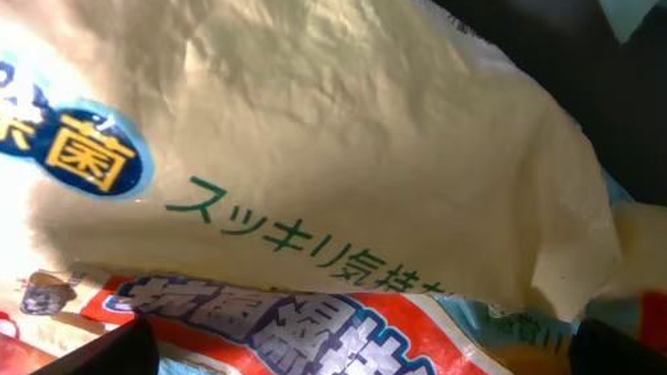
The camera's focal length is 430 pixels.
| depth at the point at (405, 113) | 65 millimeters |
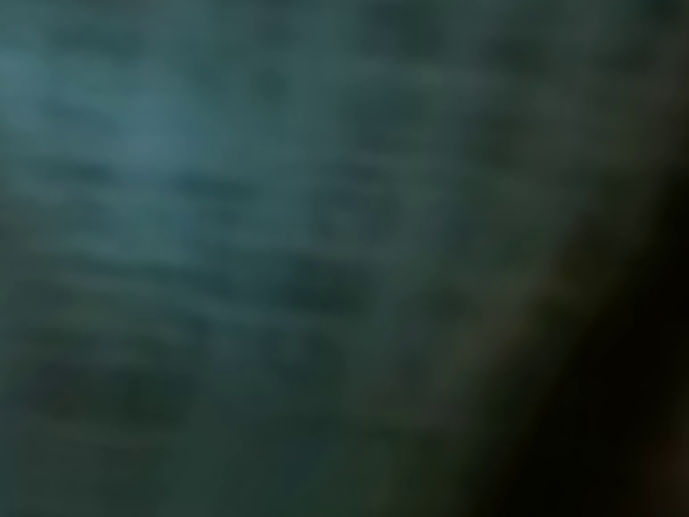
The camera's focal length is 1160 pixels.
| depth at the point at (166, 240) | 87 millimeters |
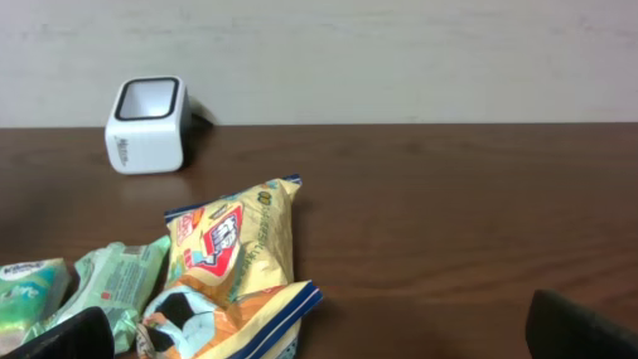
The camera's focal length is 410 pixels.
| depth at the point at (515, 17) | 534 millimeters |
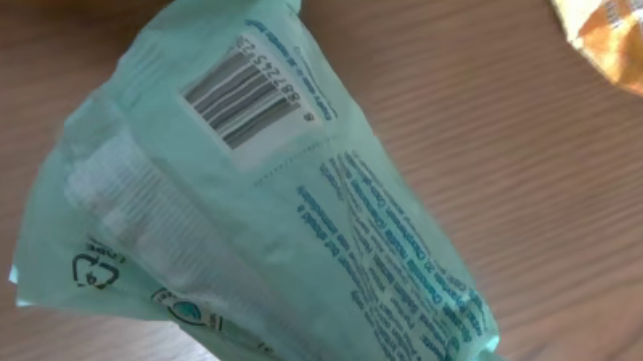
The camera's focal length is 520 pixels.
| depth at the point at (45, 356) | 177 millimeters |
